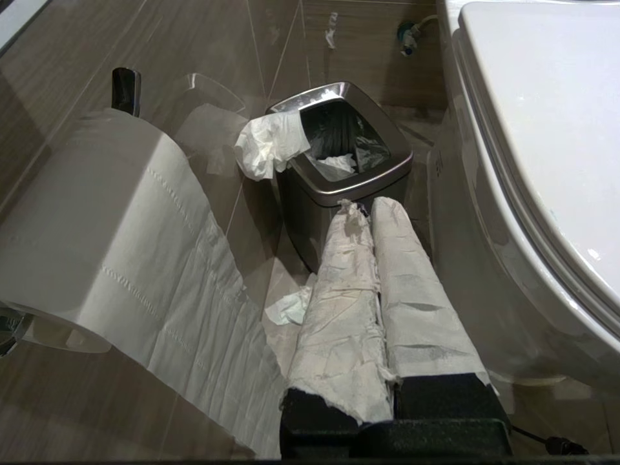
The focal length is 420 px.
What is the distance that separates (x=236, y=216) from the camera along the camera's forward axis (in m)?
0.61

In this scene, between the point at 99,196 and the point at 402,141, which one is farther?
the point at 402,141

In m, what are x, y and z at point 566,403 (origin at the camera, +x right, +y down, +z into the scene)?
(0.413, 0.275, 0.649)

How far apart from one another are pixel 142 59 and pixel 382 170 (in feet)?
1.15

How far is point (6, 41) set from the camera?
0.718 feet

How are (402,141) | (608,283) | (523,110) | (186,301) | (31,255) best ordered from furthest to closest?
(402,141), (523,110), (608,283), (186,301), (31,255)

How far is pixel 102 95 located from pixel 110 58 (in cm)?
2.8

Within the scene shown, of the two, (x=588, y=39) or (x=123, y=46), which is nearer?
(x=123, y=46)

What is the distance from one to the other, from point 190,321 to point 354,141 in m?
0.55

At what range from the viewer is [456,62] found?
529mm

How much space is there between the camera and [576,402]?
0.65m

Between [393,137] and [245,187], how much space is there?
9.33 inches

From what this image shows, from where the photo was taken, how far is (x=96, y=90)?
28.9 cm

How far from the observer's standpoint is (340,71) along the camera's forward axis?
3.476 feet

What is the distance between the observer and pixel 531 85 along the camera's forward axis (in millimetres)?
443

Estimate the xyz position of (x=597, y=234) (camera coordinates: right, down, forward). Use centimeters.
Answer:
(24.4, 0.1, 34.3)

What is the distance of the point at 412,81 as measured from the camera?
1.04 meters
